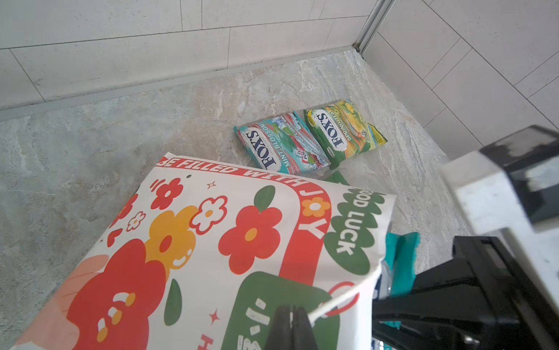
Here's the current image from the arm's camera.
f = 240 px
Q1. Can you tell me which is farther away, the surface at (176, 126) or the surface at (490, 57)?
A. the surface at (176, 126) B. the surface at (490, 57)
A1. B. the surface at (490, 57)

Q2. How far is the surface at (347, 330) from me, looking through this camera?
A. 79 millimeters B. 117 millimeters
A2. B. 117 millimeters

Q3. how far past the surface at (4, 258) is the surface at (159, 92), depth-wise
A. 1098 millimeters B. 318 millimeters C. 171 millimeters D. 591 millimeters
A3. C. 171 millimeters

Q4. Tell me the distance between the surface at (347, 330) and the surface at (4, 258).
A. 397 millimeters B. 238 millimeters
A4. A. 397 millimeters

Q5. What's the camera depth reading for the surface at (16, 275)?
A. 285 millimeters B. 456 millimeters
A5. A. 285 millimeters

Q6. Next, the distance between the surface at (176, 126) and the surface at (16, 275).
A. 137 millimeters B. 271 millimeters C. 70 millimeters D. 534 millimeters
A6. B. 271 millimeters

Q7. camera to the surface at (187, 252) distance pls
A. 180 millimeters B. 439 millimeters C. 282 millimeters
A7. A. 180 millimeters

